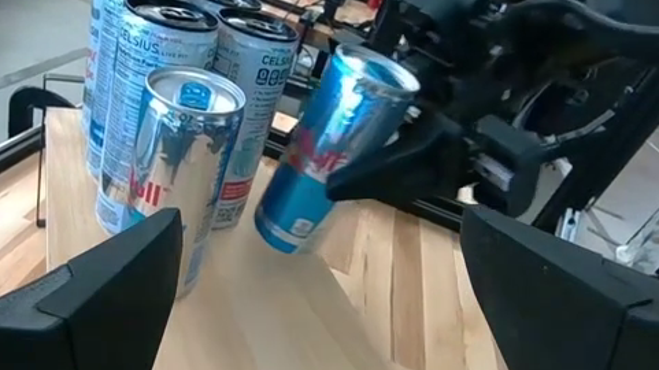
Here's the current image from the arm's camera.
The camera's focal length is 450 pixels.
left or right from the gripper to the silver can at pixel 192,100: left
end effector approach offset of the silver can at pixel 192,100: 13.0 centimeters
